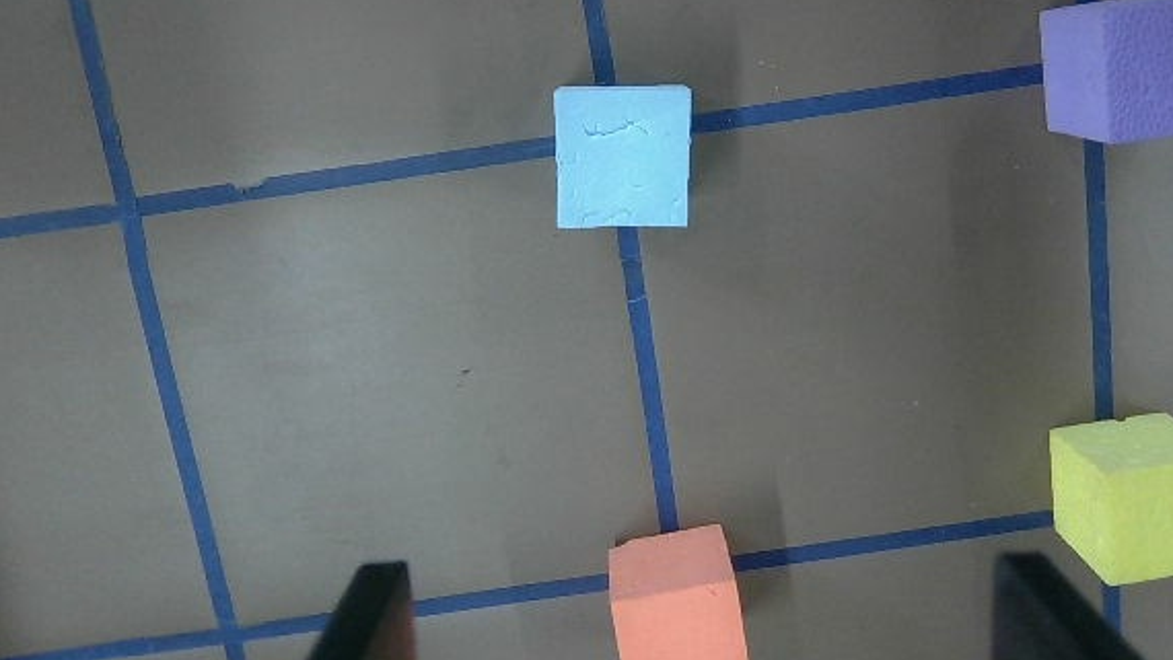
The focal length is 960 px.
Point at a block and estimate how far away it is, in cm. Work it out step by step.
Position in the image: (1141, 486)
Edges: (1132, 419), (1155, 579)
Size in the image = sqrt((1155 - 1132)^2 + (579 - 419)^2) = 162 px
Physical size: about 7.9 cm
Depth = focal length * physical size / size in the image = 960 * 7.9 / 162 = 46.8 cm
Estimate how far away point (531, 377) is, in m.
0.494
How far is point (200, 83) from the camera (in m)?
0.462
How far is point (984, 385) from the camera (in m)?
0.501
